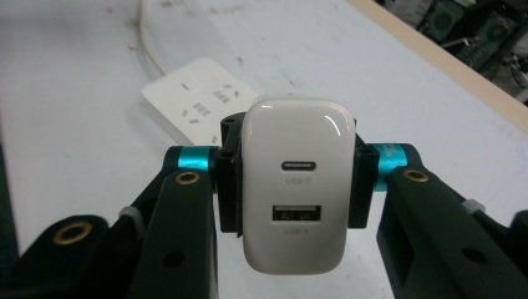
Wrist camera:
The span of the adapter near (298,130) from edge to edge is 0.034 meters.
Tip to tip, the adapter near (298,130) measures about 0.058 meters.
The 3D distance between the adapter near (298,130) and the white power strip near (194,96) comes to 0.207 meters.
